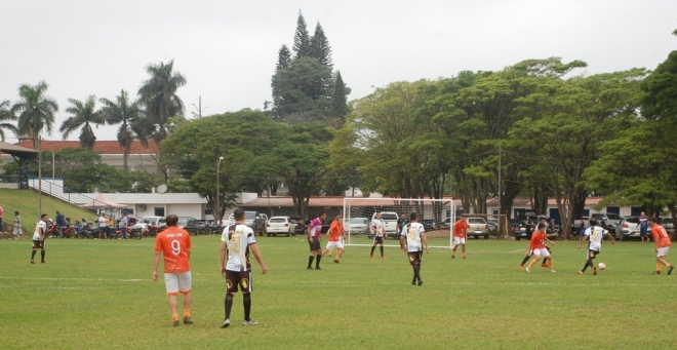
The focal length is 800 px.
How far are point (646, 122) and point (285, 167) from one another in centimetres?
3373

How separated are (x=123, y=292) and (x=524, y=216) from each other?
6190cm

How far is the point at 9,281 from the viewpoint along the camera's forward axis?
63.7ft

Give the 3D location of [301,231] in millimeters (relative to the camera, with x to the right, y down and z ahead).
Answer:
(-3135, 4723, 67125)

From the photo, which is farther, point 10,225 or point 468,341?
point 10,225

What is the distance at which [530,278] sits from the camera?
2041 centimetres

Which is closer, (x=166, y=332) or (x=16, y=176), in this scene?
(x=166, y=332)

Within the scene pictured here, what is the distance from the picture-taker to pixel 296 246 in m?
41.0

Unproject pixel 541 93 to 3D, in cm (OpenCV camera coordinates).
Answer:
(1367, -547, 5409)

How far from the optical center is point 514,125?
184 ft

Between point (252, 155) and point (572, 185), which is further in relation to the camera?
point (252, 155)

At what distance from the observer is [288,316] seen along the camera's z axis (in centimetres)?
1301

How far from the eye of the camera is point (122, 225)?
50062 mm

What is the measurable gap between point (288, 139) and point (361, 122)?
10.7 meters

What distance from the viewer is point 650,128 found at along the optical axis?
4794 cm

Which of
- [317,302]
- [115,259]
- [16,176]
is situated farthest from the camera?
[16,176]

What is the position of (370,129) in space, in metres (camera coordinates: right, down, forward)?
(2.72, -3.80, 67.56)

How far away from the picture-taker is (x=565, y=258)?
100.0 feet

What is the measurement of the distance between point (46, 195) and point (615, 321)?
61.7m

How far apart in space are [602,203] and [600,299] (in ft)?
119

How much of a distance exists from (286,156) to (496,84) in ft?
77.8

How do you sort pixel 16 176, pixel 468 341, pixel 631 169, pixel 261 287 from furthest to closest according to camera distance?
pixel 16 176 → pixel 631 169 → pixel 261 287 → pixel 468 341

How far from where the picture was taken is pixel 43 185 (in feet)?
224
